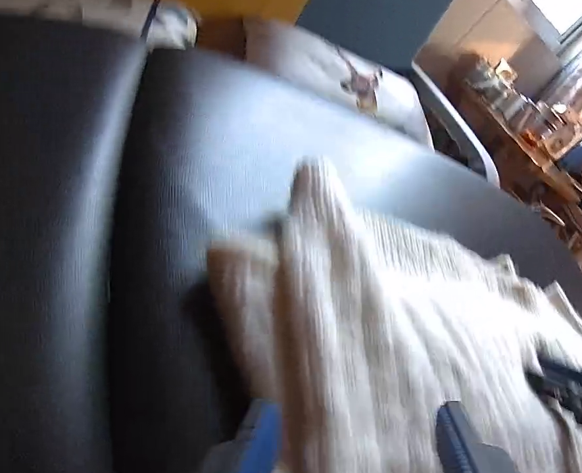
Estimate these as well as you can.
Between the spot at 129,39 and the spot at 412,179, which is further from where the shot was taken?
Checking the spot at 412,179 against the spot at 129,39, the farther from the camera turns out to be the spot at 412,179.
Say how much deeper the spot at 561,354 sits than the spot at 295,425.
Seen from the camera, the spot at 561,354 lies further off than the spot at 295,425 by about 5.8 in.
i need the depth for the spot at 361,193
In camera coordinates, the spot at 361,193 has a depth of 15.1 in.
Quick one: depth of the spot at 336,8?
Along the camera's viewing axis, the spot at 336,8 is 35.2 in out.
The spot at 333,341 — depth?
Seen from the camera, the spot at 333,341 lies at a depth of 7.0 in.
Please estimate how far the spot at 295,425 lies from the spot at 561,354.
The spot at 561,354 lies at a distance from the spot at 295,425 of about 11.4 in.
